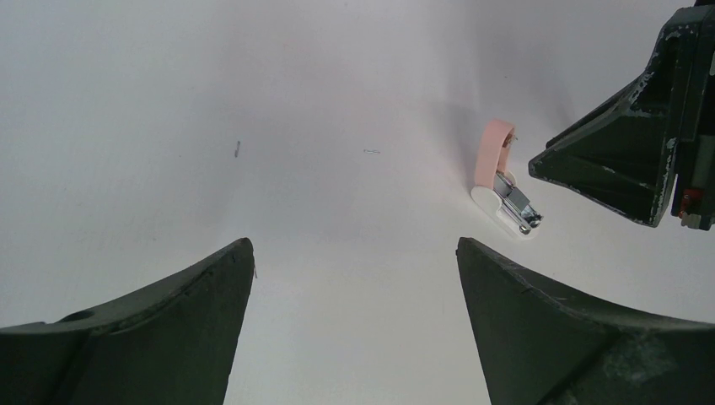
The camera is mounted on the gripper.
**Question:** Tell me the distance from the camera to pixel (604, 272).
(a) 25.0 inches
(b) 12.3 inches
**Answer:** b

**Question:** Tell me the distance from the camera to pixel (439, 337).
(a) 29.8 inches
(b) 17.5 inches
(c) 10.3 inches
(d) 50.6 inches
**Answer:** c

**Question:** Tell me the distance from the camera to pixel (373, 342).
(a) 9.8 inches
(b) 17.3 inches
**Answer:** a

**Question:** Tell me the distance from the camera to pixel (284, 135).
(a) 17.4 inches
(b) 10.8 inches
(c) 6.6 inches
**Answer:** b

**Question:** Tell me the distance from the camera to pixel (102, 223).
(a) 25.8 inches
(b) 8.9 inches
(c) 15.2 inches
**Answer:** b

**Question:** Tell me the distance from the camera to pixel (245, 295).
(a) 5.5 inches
(b) 20.8 inches
(c) 10.7 inches
(d) 40.6 inches
**Answer:** a

**Question:** is the camera less than 4.8 inches away from pixel (245, 133)
(a) Yes
(b) No
**Answer:** b

**Question:** Based on this photo, what's the distance between pixel (245, 295) and pixel (245, 133)?
(a) 6.3 inches
(b) 2.4 inches
(c) 3.8 inches
(d) 1.4 inches
**Answer:** a

